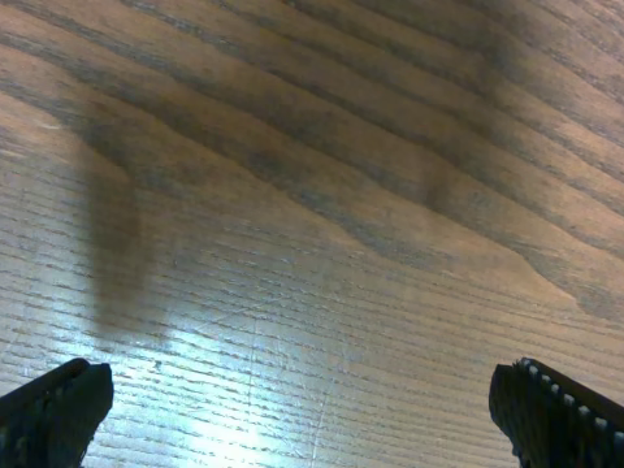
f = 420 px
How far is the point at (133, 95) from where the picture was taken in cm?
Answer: 11.7 centimeters
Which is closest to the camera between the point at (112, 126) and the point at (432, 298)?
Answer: The point at (112, 126)
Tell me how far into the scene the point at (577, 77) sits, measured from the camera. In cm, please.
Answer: 14.0 centimeters
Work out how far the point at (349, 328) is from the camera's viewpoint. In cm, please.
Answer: 14.2 centimeters
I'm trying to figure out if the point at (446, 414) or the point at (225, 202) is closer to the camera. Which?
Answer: The point at (225, 202)
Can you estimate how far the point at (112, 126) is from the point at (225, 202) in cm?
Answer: 3.8 centimeters
